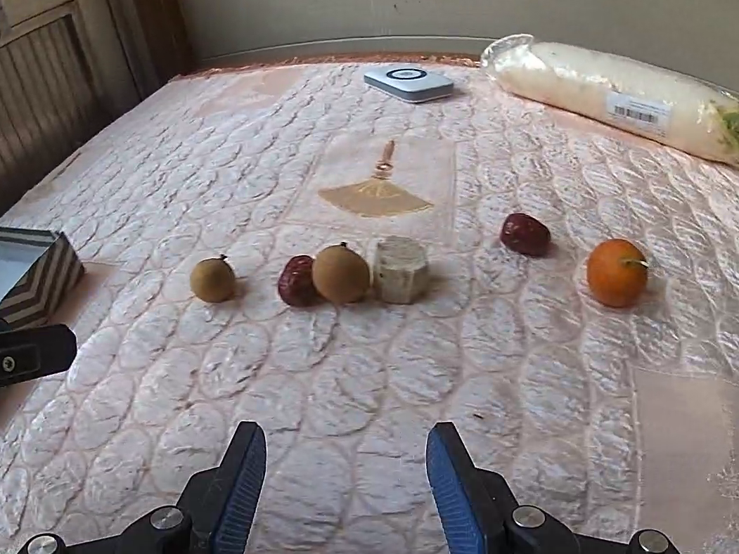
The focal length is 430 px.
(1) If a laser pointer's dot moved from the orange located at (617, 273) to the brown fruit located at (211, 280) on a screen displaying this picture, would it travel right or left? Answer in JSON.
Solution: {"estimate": "left"}
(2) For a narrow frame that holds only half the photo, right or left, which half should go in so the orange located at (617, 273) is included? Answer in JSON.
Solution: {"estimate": "right"}
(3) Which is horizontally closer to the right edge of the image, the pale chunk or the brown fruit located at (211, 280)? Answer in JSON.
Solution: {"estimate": "the pale chunk"}
